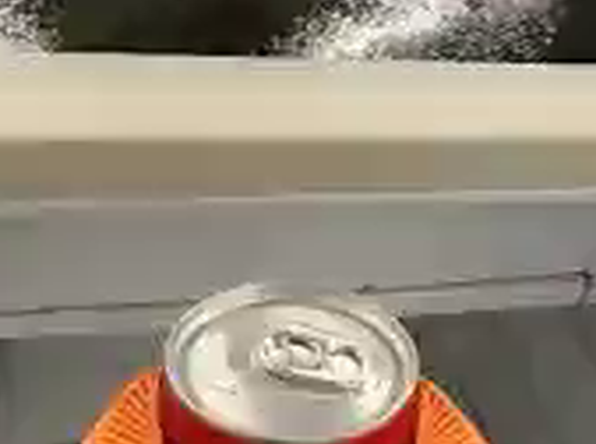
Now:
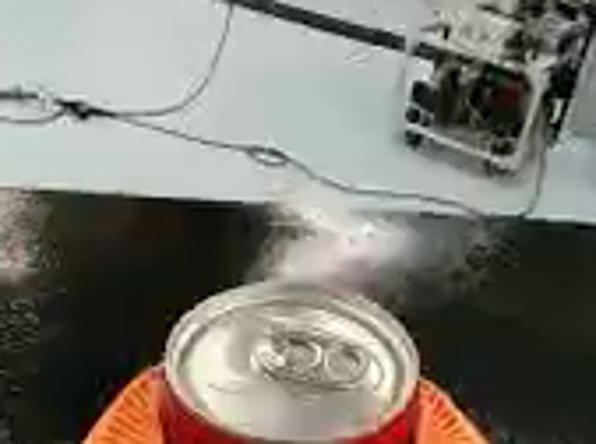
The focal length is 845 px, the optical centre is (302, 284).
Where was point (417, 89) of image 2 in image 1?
out of view
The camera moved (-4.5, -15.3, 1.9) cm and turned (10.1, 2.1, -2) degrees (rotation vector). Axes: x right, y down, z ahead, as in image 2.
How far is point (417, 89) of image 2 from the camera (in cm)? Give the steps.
Match in image 1: out of view, so can't triangulate
Estimated depth ≈ 313.3 cm
